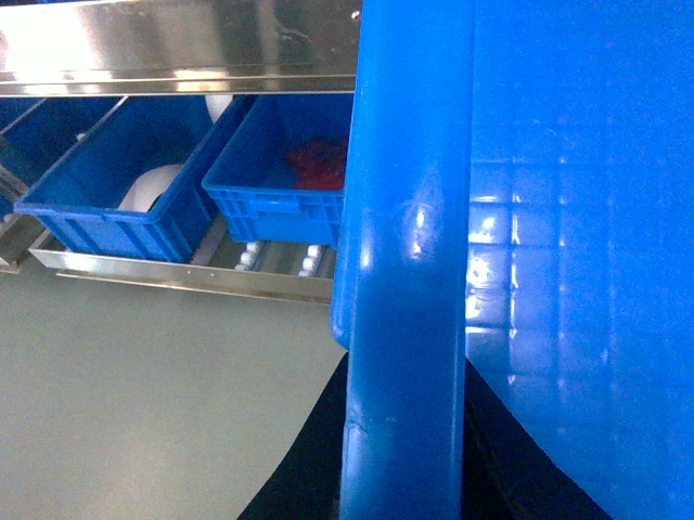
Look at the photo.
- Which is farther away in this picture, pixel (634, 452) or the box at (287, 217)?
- the box at (287, 217)
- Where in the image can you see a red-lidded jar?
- I can't answer that: there isn't a red-lidded jar in the photo.
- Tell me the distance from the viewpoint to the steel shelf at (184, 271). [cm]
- 99.6 cm
